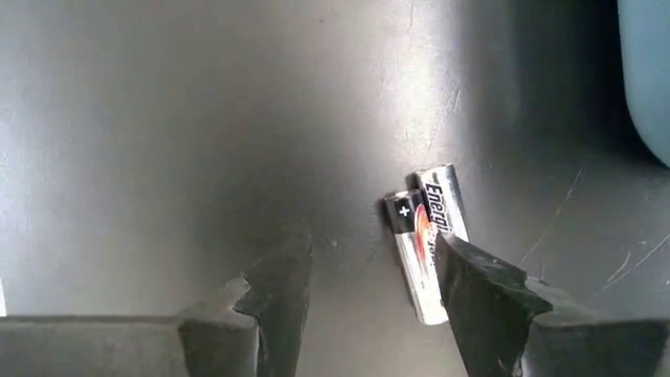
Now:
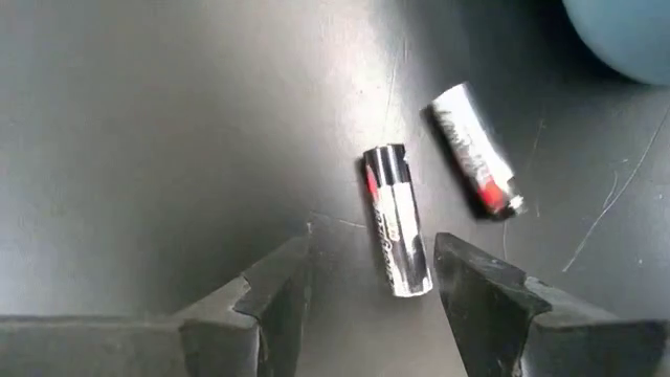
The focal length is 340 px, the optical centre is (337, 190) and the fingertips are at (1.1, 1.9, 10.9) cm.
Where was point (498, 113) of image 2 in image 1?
[529, 179]
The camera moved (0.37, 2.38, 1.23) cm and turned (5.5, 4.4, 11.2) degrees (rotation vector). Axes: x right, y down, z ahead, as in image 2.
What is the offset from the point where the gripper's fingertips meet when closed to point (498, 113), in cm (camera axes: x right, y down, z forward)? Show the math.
In image 1: (529, 179)
Lens distortion: small
Corrected for the turn = (529, 179) rotated by (-5.5, -4.4, -11.2) degrees = (493, 178)
Parallax in y = 178 − 113 = 65 px
Pixels from centre = 178 − 190 = -12 px
Depth = (focal length × move down − pixels from centre × move ahead) ÷ parallax = (340 × 2.38 − (-12) × 1.23) ÷ 65 = (809.2 − (-14.76)) ÷ 65 = 823.96 ÷ 65 = 12.7 cm
Right of the camera = (x − centre x) × depth ÷ focal length = (498 − 337) × 12.7 ÷ 340 = 6.0 cm
Down from the camera = (y − centre y) × depth ÷ focal length = (113 − 190) × 12.7 ÷ 340 = -2.9 cm
From the fingertips = (right, down, depth) − fingertips = (6.0, -2.9, 12.7) − (1.1, 1.9, 10.9) = (4.9, -4.8, 1.8) cm
Between the fingers? no
